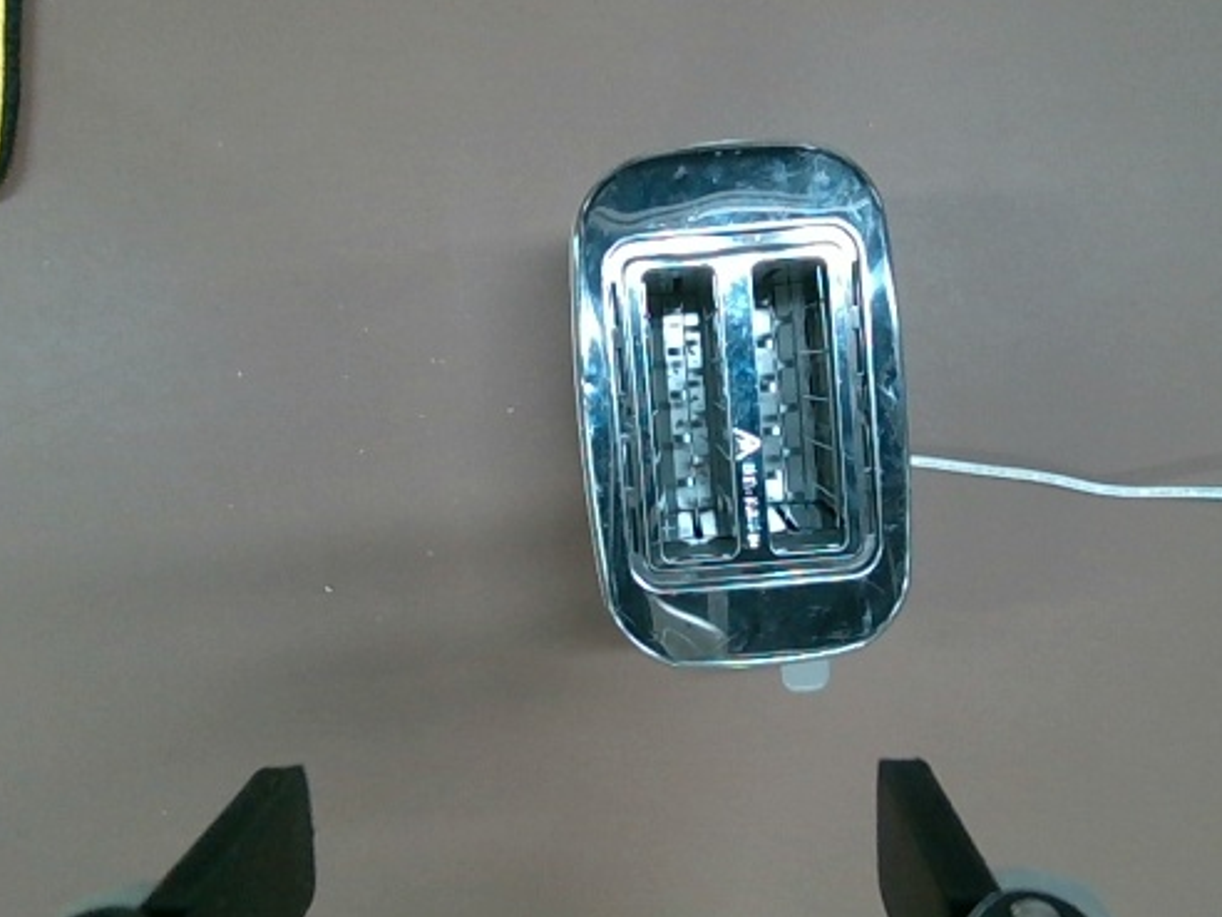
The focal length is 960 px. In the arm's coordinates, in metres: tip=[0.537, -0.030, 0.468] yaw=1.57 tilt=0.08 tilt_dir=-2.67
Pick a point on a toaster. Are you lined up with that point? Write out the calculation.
Toaster: pixel (733, 426)
Where the gripper would land: (653, 524)
Error right in the image ~ 0.039 m
Error up in the image ~ 0.046 m
Image right, in the arm's axes = (cos(yaw), sin(yaw)) = (cos(1.57), sin(1.57)) = (0.001, 1.000)
Image up, in the arm's axes = (-sin(yaw), cos(yaw)) = (-1.000, 0.001)
Move = error right * image right + error up * image up = 0.039 * (0.001, 1.000) + 0.046 * (-1.000, 0.001) = (-0.046, 0.039) m
Target = tip + move = (0.537, -0.030) + (-0.046, 0.039) = (0.491, 0.009) m
Distance to move = sqrt((-0.046)**2 + 0.039**2) = 0.060 m
Lined up (within 0.02 m)? 0.060 >= 0.02, so no
